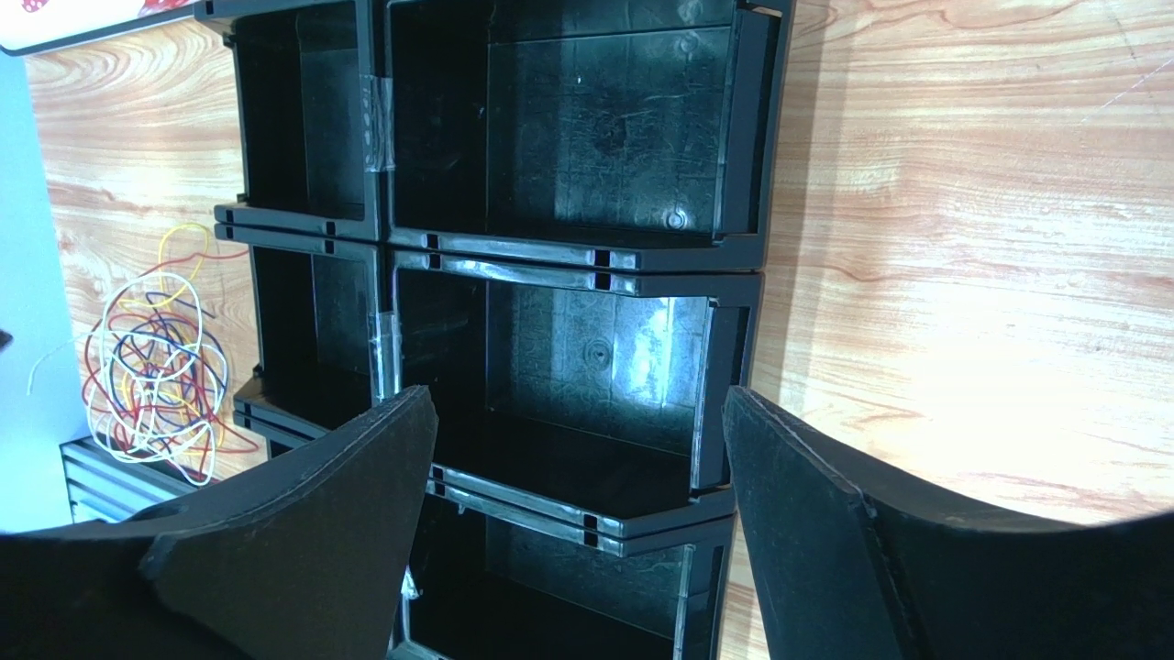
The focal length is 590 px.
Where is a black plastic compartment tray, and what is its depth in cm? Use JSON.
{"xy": [584, 120], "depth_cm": 31.4}
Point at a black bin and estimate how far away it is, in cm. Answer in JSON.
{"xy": [576, 363], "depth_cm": 34.7}
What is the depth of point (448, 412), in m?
0.348
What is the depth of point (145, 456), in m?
0.609
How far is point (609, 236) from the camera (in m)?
0.286
